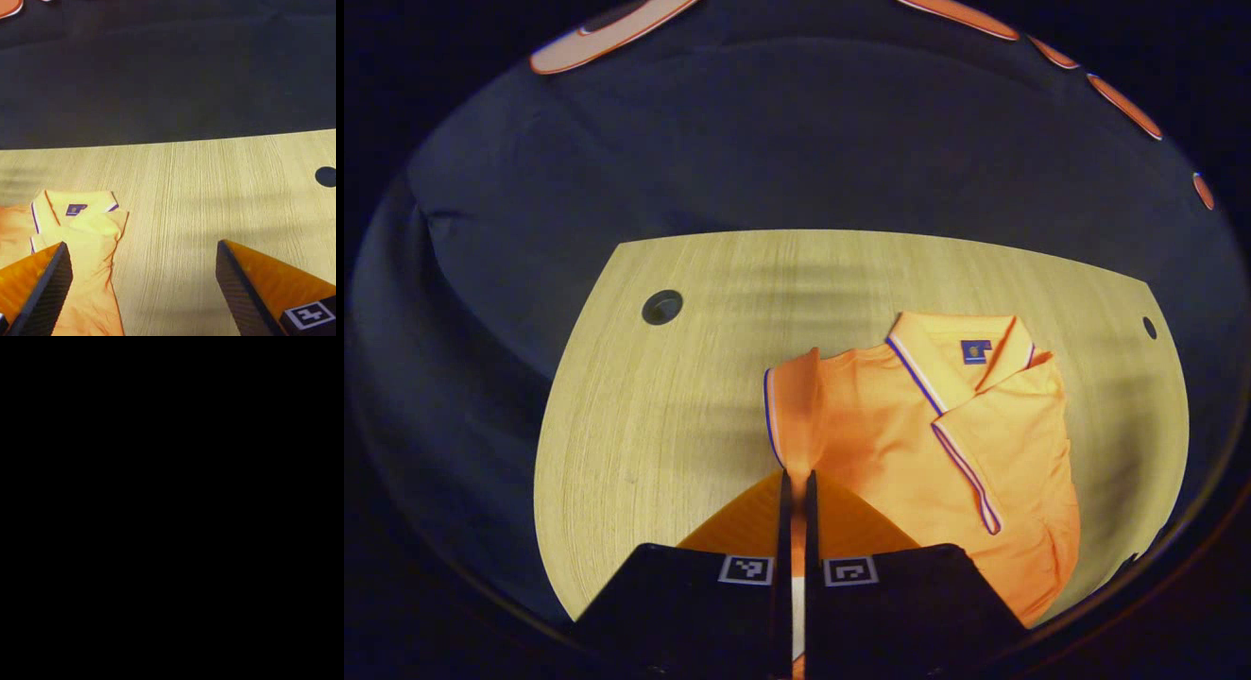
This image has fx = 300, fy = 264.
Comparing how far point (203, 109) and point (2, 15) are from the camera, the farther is point (203, 109).
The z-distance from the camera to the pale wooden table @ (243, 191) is 527 mm.
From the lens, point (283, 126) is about 591 mm away.
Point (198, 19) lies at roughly 380 mm from the camera.
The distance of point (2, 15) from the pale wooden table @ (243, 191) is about 571 mm.
